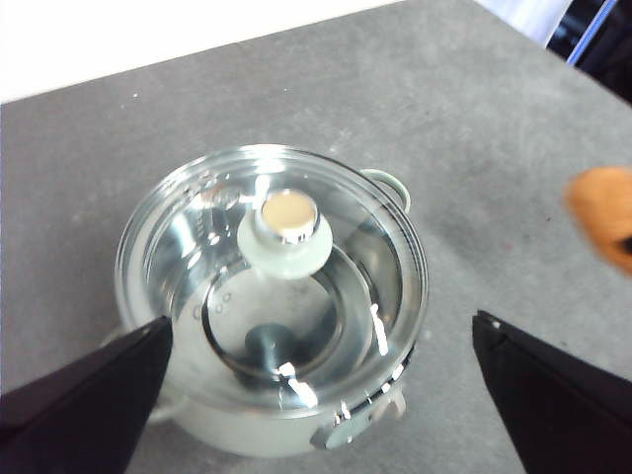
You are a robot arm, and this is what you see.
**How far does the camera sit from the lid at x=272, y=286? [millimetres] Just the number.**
477

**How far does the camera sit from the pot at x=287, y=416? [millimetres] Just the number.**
293

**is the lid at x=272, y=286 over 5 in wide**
Yep.

